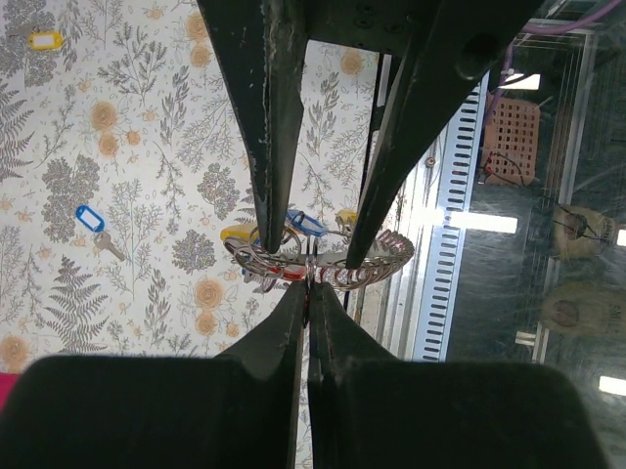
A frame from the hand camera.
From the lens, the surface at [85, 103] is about 52.8 cm away.
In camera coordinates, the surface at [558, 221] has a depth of 48.5 cm.
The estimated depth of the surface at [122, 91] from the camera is 52.0 cm.
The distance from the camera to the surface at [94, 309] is 53.2 cm.
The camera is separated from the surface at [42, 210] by 54.0 cm.
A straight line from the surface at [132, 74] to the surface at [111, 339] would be 37.0 cm long.
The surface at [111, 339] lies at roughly 53.0 cm from the camera.
